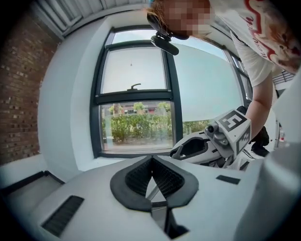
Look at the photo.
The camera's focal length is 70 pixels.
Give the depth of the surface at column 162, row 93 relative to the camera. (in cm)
73.3 centimetres
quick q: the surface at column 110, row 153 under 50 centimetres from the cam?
no
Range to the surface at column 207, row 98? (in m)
0.824 metres
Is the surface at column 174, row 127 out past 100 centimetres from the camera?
no
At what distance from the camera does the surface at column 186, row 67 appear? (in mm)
813 millimetres
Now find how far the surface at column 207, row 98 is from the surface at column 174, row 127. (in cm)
66.0 centimetres
